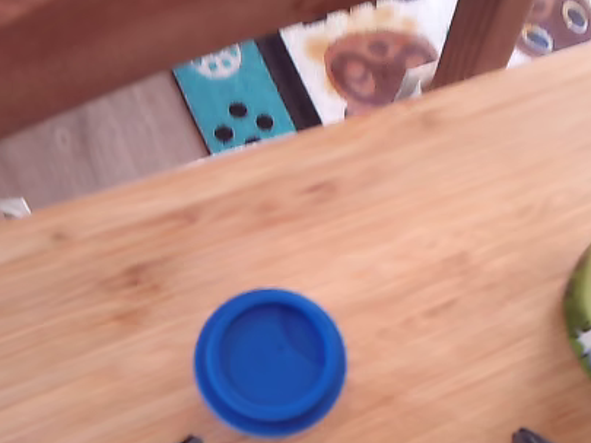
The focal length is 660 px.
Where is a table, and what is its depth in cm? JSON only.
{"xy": [441, 245], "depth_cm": 22.5}
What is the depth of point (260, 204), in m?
0.219
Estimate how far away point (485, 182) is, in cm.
23.7
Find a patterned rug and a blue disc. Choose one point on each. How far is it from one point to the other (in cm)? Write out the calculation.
Patterned rug: at (396, 53), depth ≈ 113.3 cm
Blue disc: at (270, 360), depth ≈ 16.0 cm
Offset across the image ≈ 45.6 cm
Depth offset = 113.3 − 16.0 = 97.3 cm
Total distance = √(offset across the image² + depth offset²) = √(45.6² + 97.3²) = 107.5 cm
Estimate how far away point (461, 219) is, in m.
0.230
